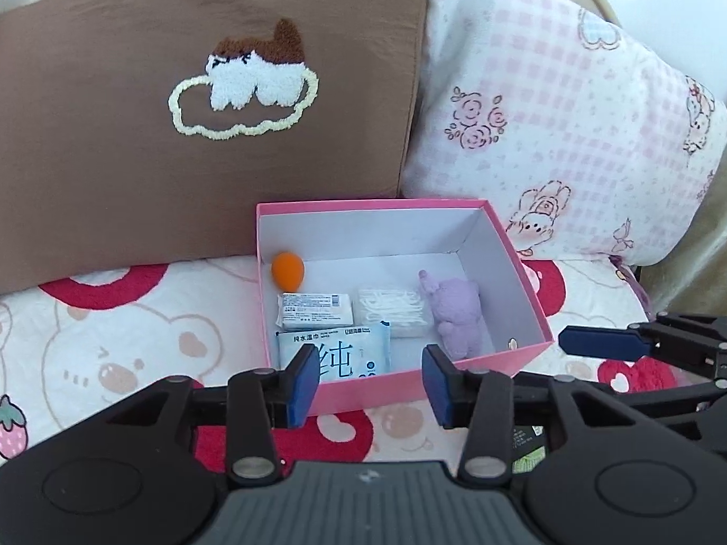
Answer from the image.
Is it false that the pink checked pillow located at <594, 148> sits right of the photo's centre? no
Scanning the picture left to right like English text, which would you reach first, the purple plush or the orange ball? the orange ball
